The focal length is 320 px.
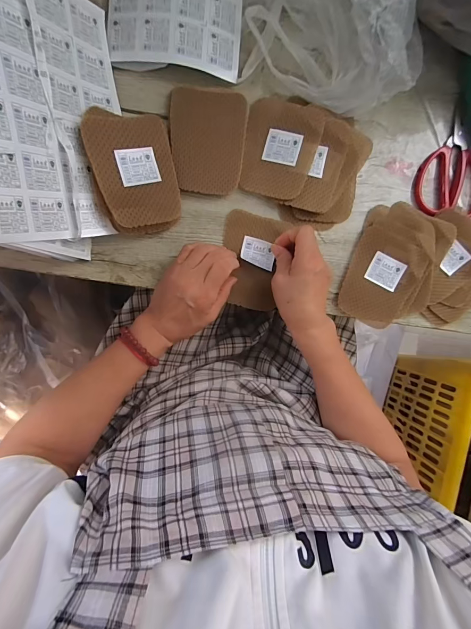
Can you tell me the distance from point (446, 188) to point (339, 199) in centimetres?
17.1

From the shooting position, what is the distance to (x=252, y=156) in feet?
1.397

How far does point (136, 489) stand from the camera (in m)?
0.223

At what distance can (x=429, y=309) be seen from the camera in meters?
0.461

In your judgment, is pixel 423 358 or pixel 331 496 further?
pixel 423 358

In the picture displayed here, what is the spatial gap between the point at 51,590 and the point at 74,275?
31.7cm

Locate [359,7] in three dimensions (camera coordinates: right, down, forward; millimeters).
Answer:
(132, -329, 344)

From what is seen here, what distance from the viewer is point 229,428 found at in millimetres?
282

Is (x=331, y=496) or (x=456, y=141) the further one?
(x=456, y=141)

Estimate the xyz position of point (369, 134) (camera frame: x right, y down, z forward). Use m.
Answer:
(0.188, -0.252, 0.449)

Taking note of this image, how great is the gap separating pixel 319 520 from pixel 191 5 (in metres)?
0.556

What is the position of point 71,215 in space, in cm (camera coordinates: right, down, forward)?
(-18.1, -10.9, 35.5)

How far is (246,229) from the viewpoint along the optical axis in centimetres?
42.8

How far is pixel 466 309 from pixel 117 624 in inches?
21.04

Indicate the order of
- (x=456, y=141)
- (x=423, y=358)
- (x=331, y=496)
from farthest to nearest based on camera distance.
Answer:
(x=423, y=358) → (x=456, y=141) → (x=331, y=496)

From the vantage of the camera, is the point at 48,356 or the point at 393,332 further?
the point at 393,332

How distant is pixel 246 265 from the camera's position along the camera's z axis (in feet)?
1.391

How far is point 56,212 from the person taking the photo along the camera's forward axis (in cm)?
34.3

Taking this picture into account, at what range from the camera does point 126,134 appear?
37.3 centimetres

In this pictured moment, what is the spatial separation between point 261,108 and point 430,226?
0.284m

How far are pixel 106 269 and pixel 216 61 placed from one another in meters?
0.295

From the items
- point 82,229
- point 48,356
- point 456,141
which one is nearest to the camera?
point 82,229

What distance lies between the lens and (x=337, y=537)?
0.718 ft
